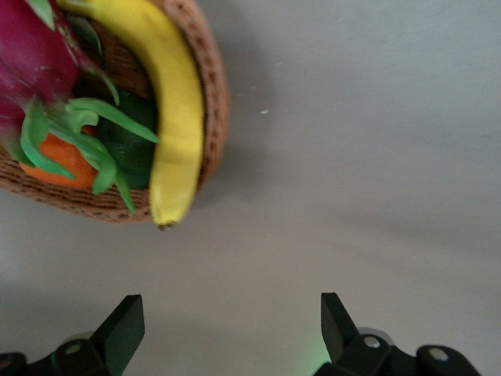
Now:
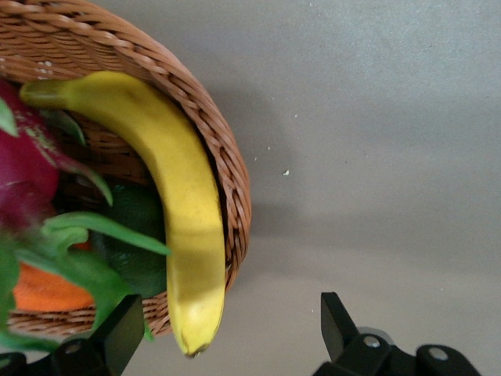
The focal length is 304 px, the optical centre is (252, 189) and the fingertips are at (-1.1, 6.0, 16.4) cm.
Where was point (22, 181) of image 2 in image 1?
[51, 68]
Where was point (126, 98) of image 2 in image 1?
[142, 18]
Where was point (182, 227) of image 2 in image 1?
[171, 131]
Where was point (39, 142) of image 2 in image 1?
[67, 40]
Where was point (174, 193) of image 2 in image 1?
[169, 103]
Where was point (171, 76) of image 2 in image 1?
[181, 7]
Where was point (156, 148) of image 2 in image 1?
[160, 64]
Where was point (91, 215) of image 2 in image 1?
[104, 103]
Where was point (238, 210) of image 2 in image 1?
[217, 129]
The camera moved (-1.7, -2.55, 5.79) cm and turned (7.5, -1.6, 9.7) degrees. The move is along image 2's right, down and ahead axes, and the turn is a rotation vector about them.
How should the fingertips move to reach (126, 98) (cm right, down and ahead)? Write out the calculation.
Match in image 1: (142, 18)
Lens distortion: small
With the camera's turn undone = (142, 18) rotated by (-7.5, 1.6, -9.7) degrees = (135, 87)
Disparity in y = 87 − 98 = -11 px
Pixels from centre = 87 − 189 = -102 px
Depth = (focal length × move down − pixels from centre × move ahead) ÷ disparity = (304 × (-2.55) − (-102) × 5.79) ÷ (-11) = (-775.2 − (-590.58)) ÷ (-11) = -184.62 ÷ (-11) = 16.8 cm
Right of the camera = (x − centre x) × depth ÷ focal length = (126 − 252) × 16.8 ÷ 304 = -7.0 cm
Down from the camera = (y − centre y) × depth ÷ focal length = (98 − 189) × 16.8 ÷ 304 = -5.0 cm
Offset = (right, down, depth) − fingertips = (-7.0, -5.0, 16.8) − (-1.1, 6.0, 16.4) = (-5.9, -11.0, 0.4) cm
Is that point where the fingertips would close? no
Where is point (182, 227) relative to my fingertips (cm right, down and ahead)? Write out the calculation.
Match in image 1: (171, 131)
Lens distortion: small
With the camera's turn undone = (171, 131) rotated by (-7.5, 1.6, -9.7) degrees = (176, 185)
Disparity in y = 185 − 227 = -42 px
Pixels from centre = 185 − 189 = -4 px
Depth = (focal length × move down − pixels from centre × move ahead) ÷ disparity = (304 × (-2.55) − (-4) × 5.79) ÷ (-42) = (-775.2 − (-23.16)) ÷ (-42) = -752.04 ÷ (-42) = 17.9 cm
Right of the camera = (x − centre x) × depth ÷ focal length = (182 − 252) × 17.9 ÷ 304 = -4.1 cm
Down from the camera = (y − centre y) × depth ÷ focal length = (227 − 189) × 17.9 ÷ 304 = 2.2 cm
Offset = (right, down, depth) − fingertips = (-4.1, 2.2, 17.9) − (-1.1, 6.0, 16.4) = (-3.0, -3.8, 1.5) cm
Is that point where the fingertips would close? no
